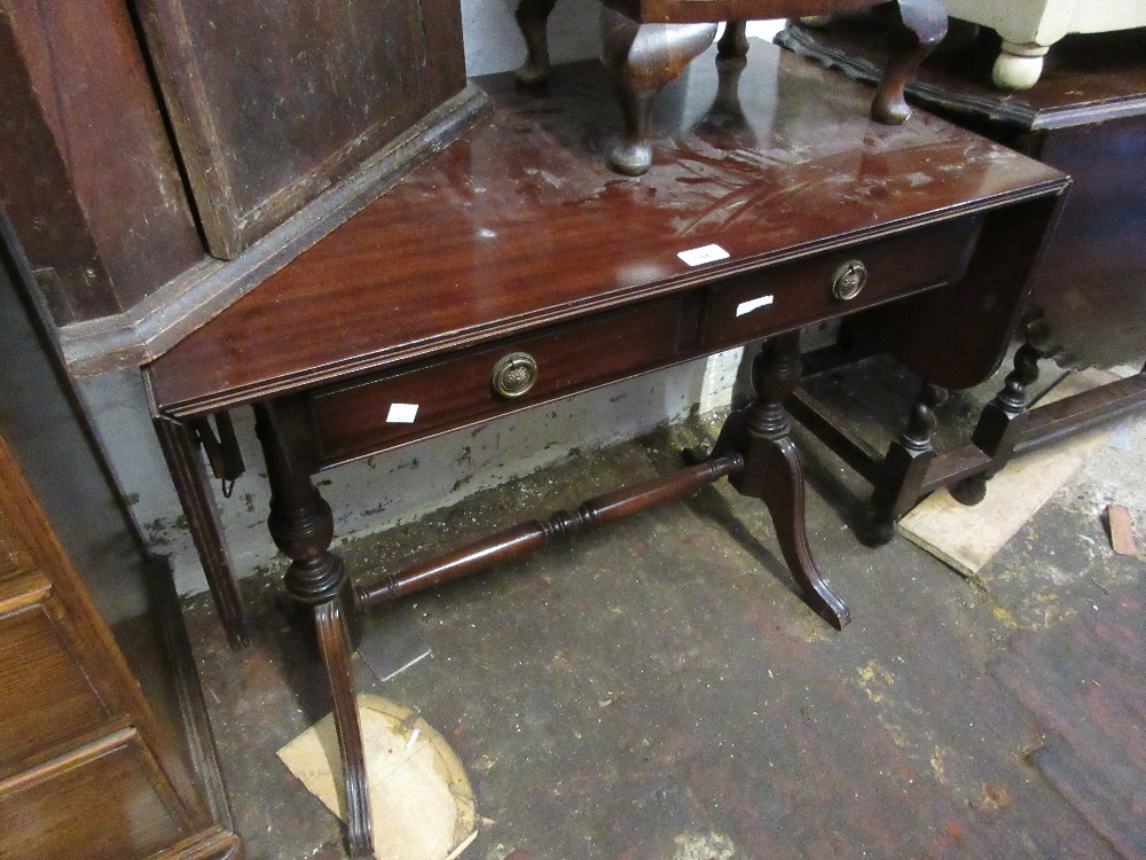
Looking at the turned wooden table leg at (779, 468) and the cabriole leg at (644, 75), what sits nearer the lens is the cabriole leg.
The width across the cabriole leg at (644, 75) works out to 7.5 centimeters.
The range from the camera to the polished table top at (589, 220) is 108.1 centimeters.
